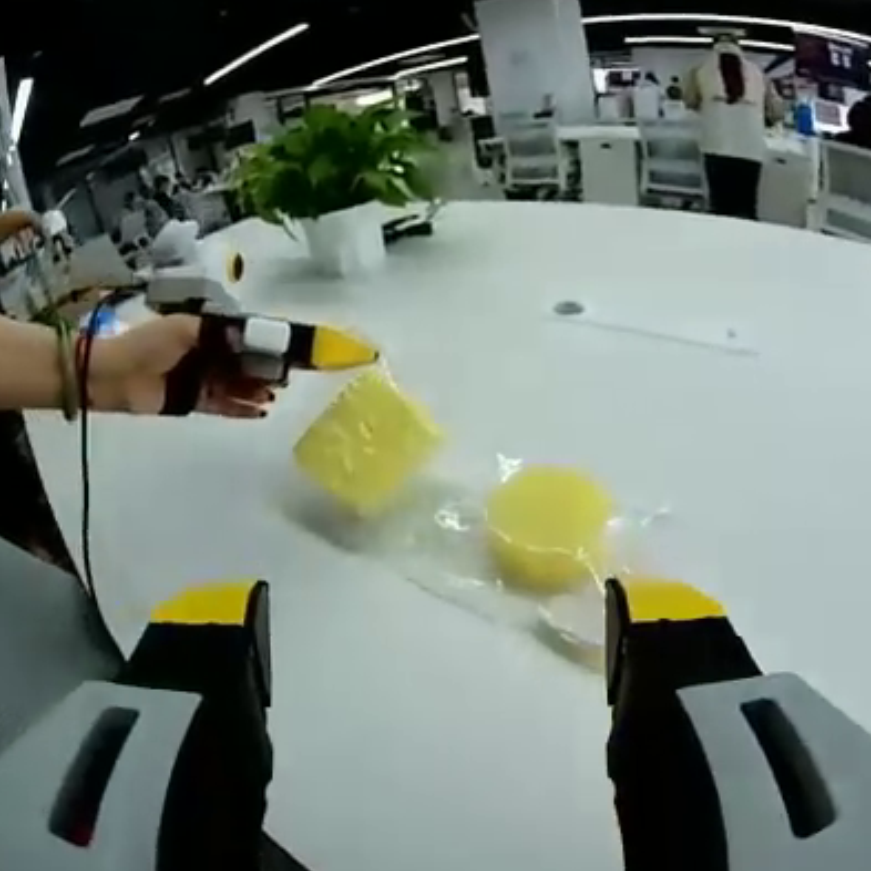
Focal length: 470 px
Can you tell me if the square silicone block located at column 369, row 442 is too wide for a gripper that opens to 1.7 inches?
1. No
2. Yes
2. Yes
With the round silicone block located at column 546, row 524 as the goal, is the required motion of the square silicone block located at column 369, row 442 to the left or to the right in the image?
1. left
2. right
2. right
